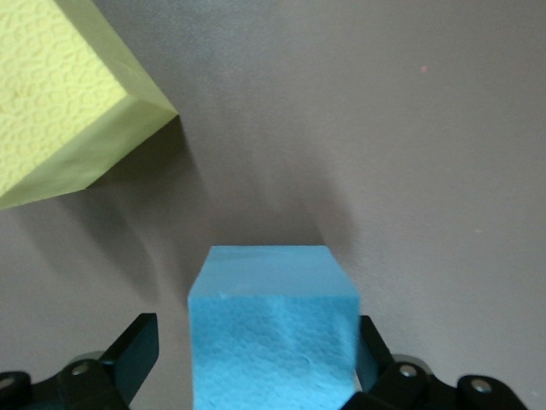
How far away from the viewer does the spot at (170,203) sit in centimeters? Just the number.
16.5
For this image, determine the depth of the spot at (16,34). (in centimeters) Just the number.
9.2
Pick the farther one: the spot at (206,251) or the light blue block at (273,334).
spot at (206,251)
Give me the range from the camera to the spot at (201,387). (in centimeters) Just the number.
11.6
Of the two, the spot at (295,241) and the spot at (239,374), which is closest to the camera?
spot at (239,374)
If I'm looking through this camera, how far away is the spot at (467,210) in centimeters? Just the number.
17.4
